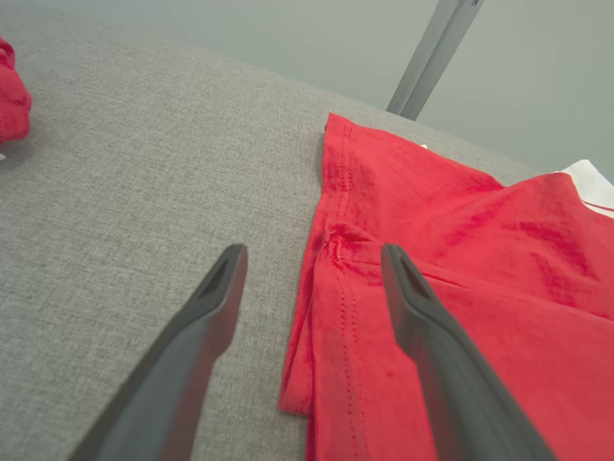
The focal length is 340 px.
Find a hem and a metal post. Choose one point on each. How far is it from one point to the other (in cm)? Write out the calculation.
Hem: at (339, 323), depth ≈ 14.0 cm
Metal post: at (434, 55), depth ≈ 62.1 cm
Gap in the image plane ≈ 43.6 cm
Depth gap = 62.1 − 14.0 = 48.1 cm
Total distance = √(gap in the image plane² + depth gap²) = √(43.6² + 48.1²) = 64.9 cm
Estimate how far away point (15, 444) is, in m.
0.094
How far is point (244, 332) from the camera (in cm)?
13.7
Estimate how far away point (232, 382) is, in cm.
12.3
